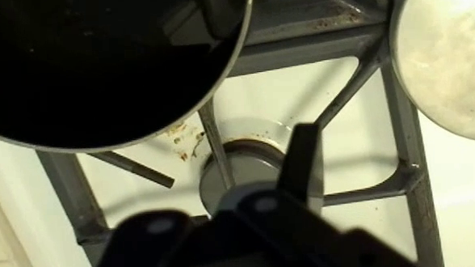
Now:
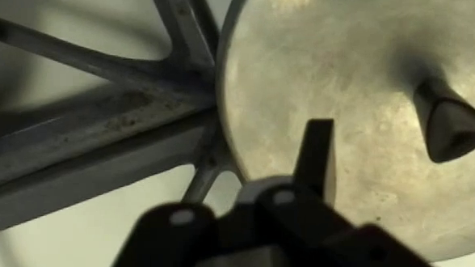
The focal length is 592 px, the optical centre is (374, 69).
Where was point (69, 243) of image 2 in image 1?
[255, 93]
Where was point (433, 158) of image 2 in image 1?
out of view
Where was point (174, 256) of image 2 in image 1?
on the gripper
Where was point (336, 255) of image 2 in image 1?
on the gripper
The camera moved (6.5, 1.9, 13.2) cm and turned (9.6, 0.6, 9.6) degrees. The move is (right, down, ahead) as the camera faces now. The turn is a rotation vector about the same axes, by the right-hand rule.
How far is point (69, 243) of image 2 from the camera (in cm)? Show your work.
In image 1: (255, 93)
Lens distortion: small
Corrected for the turn = (255, 93) rotated by (-9.6, -0.6, -9.6) degrees = (260, 214)
Disparity in x = 260 - 69 = 191 px
Pixels from centre = 260 - 374 = -114 px
Depth = (focal length × move right - pixels from centre × move ahead) / disparity = (592 × 6.5 - (-114) × 13.2) / 191 = (3848 - (-1504.8)) / 191 = 5352.8 / 191 = 28.0 cm
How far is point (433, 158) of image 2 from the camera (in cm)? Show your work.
In image 1: out of view, so can't triangulate
Estimated depth ≈ 19.1 cm
